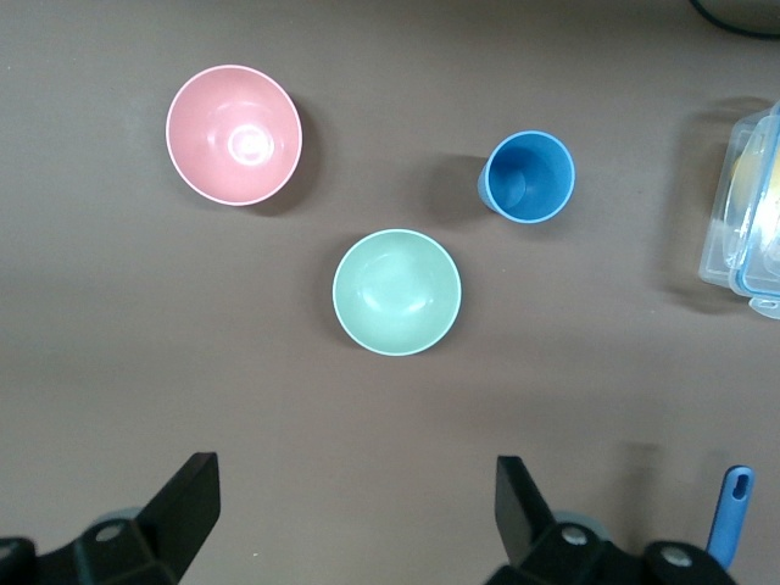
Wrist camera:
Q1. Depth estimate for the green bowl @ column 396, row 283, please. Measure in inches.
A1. I'd estimate 21 in.

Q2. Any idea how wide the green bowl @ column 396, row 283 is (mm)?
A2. roughly 136 mm

